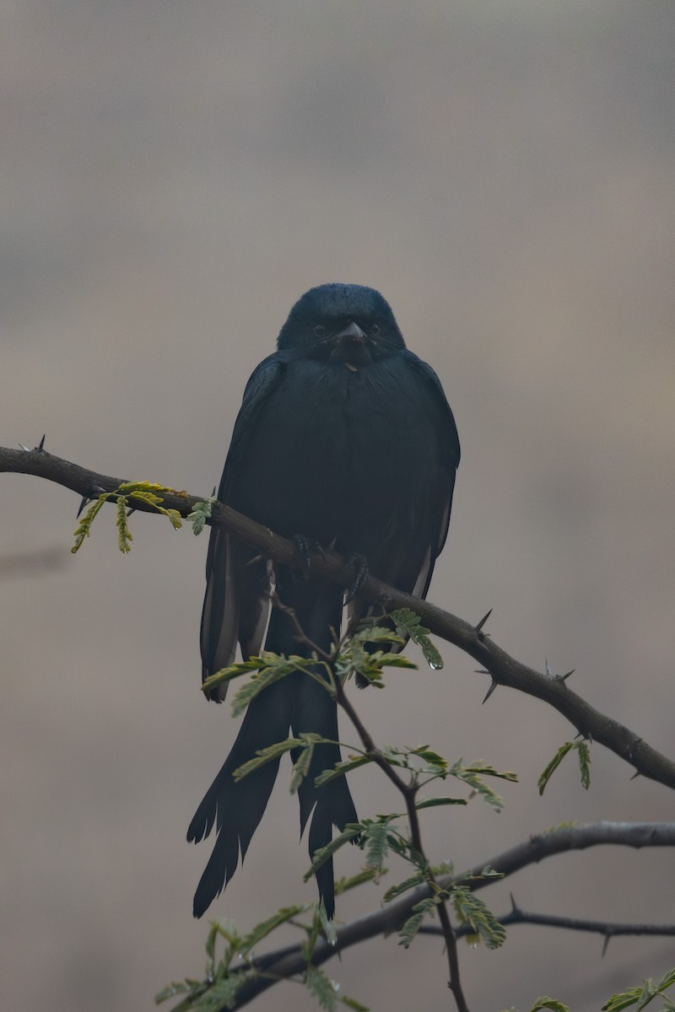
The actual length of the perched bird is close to 25 centimetres.
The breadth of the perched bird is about 9 centimetres.
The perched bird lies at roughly 58 centimetres from the camera.
